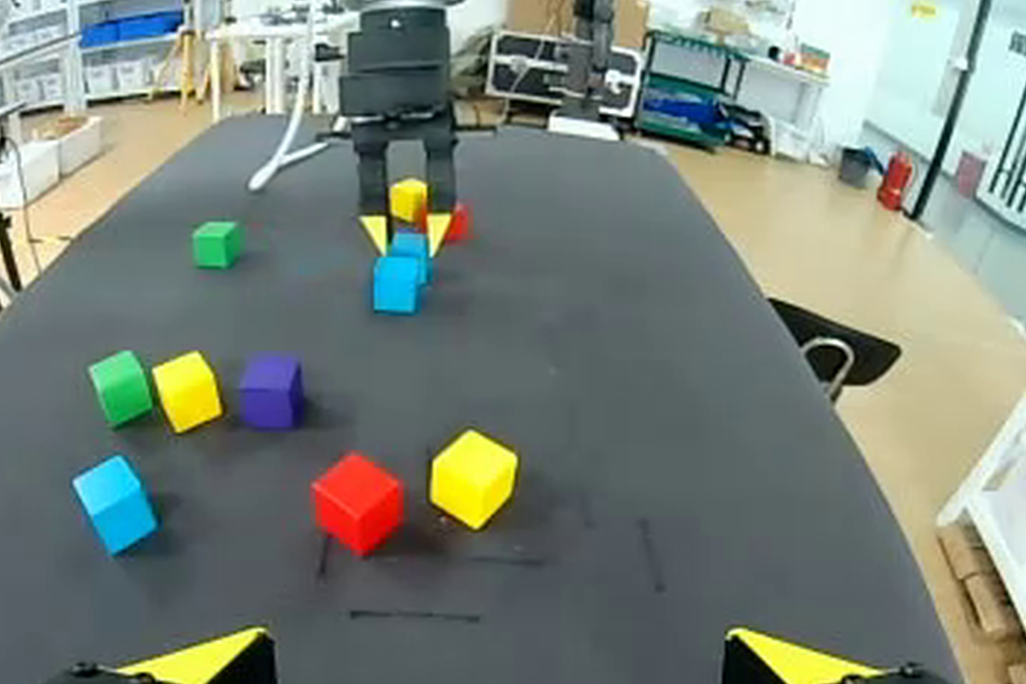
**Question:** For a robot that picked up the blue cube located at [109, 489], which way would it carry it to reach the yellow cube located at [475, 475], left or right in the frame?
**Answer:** Right

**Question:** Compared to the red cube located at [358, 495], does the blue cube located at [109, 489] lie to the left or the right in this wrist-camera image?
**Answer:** Left

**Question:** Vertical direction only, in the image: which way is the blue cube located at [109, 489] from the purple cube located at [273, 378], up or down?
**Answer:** Down

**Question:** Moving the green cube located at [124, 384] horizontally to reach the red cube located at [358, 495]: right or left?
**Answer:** Right

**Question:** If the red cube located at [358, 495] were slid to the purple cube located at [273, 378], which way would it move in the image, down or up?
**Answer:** Up

